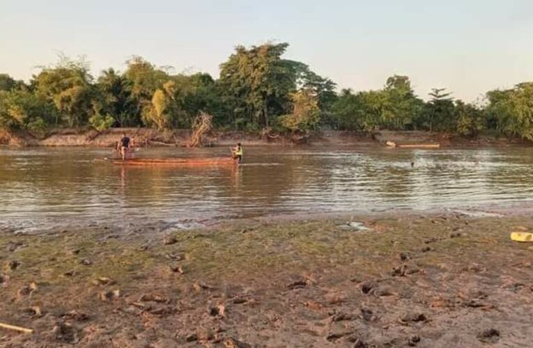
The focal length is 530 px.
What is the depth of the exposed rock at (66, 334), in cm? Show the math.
Edge pixels: (52, 332), (78, 332)
Physical size ≈ 23.8 cm
Size in the image = 78 − 52 = 26 px
Distance = focal length × physical size ÷ size in the image = 530 × 23.8 ÷ 26 = 485.2 cm
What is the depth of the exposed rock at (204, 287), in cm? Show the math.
Edge pixels: (192, 286), (214, 287)
Physical size ≈ 26.0 cm
Size in the image = √((214 − 192)² + (287 − 286)²) = 22 px
Distance = focal length × physical size ÷ size in the image = 530 × 26.0 ÷ 22 = 626.4 cm
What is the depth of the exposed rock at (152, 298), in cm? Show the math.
Edge pixels: (140, 297), (168, 299)
Physical size ≈ 31.6 cm
Size in the image = √((168 − 140)² + (299 − 297)²) = 28 px
Distance = focal length × physical size ÷ size in the image = 530 × 31.6 ÷ 28 = 598.1 cm
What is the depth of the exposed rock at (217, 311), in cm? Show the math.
Edge pixels: (208, 311), (226, 311)
Physical size ≈ 19.2 cm
Size in the image = 226 − 208 = 18 px
Distance = focal length × physical size ÷ size in the image = 530 × 19.2 ÷ 18 = 565.3 cm
